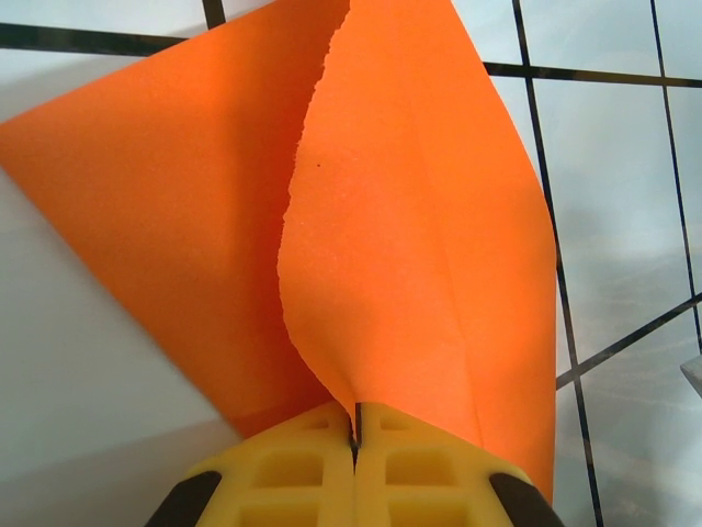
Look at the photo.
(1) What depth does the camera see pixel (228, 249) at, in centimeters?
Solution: 8
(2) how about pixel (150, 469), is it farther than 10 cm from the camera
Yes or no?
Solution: No
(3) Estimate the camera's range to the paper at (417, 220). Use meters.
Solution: 0.10
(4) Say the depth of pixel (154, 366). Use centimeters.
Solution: 8
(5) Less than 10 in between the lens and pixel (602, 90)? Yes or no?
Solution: Yes
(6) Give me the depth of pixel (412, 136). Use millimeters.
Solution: 100
